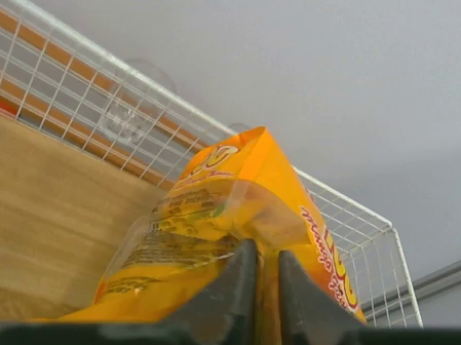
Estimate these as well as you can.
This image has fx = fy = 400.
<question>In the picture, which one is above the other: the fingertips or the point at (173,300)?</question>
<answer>the fingertips</answer>
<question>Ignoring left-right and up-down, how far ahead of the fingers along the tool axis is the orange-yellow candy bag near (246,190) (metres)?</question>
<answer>roughly 0.015m</answer>
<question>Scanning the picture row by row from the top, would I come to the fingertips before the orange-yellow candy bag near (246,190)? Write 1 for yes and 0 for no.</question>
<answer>0</answer>
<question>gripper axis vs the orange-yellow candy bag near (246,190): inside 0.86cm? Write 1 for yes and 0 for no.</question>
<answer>0</answer>
